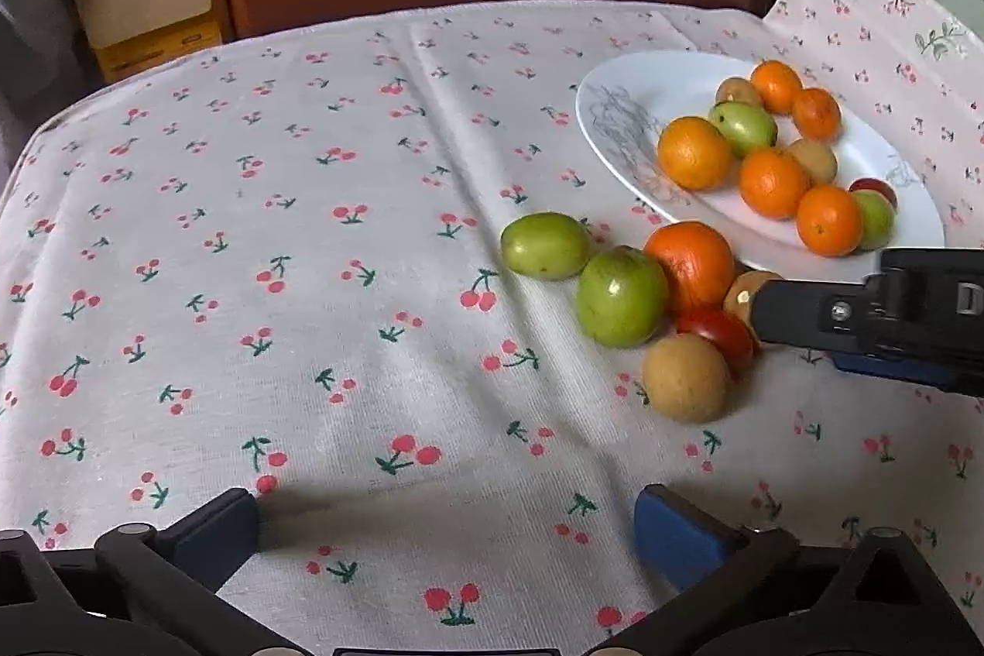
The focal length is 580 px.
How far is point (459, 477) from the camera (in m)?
0.160
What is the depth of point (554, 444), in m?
0.166
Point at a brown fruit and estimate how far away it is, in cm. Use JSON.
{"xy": [733, 89], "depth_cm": 25.2}
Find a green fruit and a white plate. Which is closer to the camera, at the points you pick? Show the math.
Green fruit: at (622, 289), depth ≈ 17.0 cm
White plate: at (630, 96), depth ≈ 27.1 cm
Comparison: 17.0 < 27.1
Answer: green fruit
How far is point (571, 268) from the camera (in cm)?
19.5
